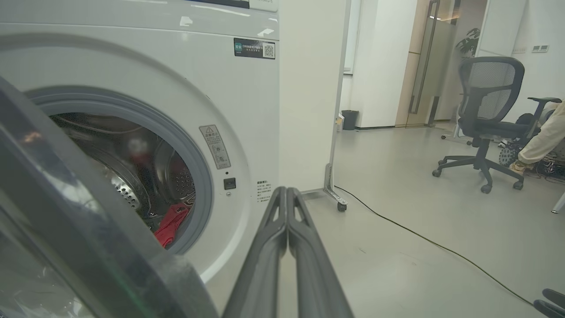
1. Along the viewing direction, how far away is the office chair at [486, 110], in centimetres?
Approx. 139.0 centimetres.
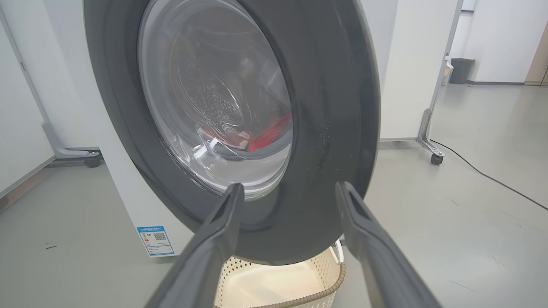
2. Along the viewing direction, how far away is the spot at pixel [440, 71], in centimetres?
Approx. 99.4 centimetres.
